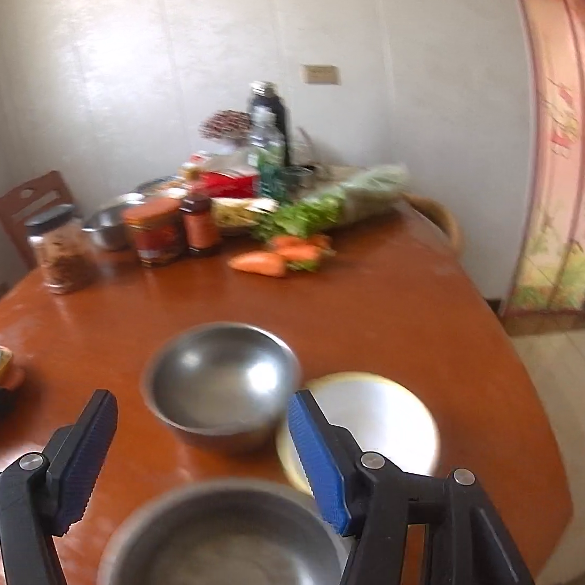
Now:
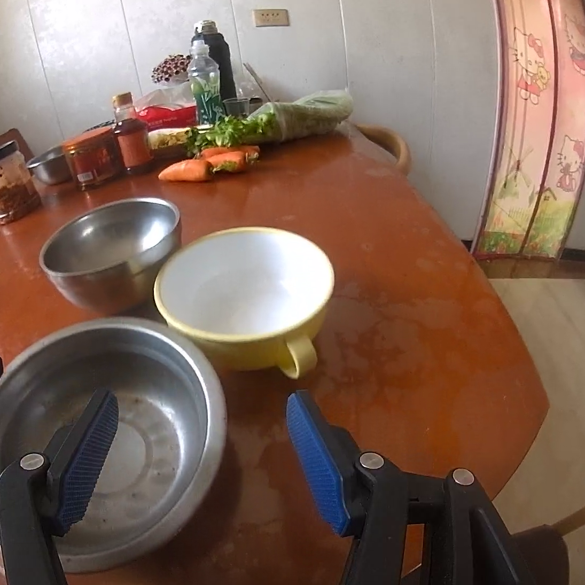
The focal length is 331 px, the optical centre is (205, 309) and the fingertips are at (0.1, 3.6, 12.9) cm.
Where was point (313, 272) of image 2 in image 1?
[416, 425]
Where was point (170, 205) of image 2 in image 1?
[276, 339]
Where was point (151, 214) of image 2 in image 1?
[258, 347]
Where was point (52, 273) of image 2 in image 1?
[162, 417]
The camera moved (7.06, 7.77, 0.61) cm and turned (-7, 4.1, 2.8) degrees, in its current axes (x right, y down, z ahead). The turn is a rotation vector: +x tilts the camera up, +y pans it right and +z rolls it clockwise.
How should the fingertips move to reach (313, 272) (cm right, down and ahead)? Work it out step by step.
In image 1: (416, 425)
Lens distortion: too large to triangulate
Depth by eye ~ 20.7 cm
Right of the camera ~ 7.1 cm
Down from the camera ~ -2.4 cm
From the fingertips = (right, down, depth) - fingertips = (7.1, -2.4, 20.7) - (0.1, 3.6, 12.9) = (7.0, -6.0, 7.8) cm
Between the fingers? no
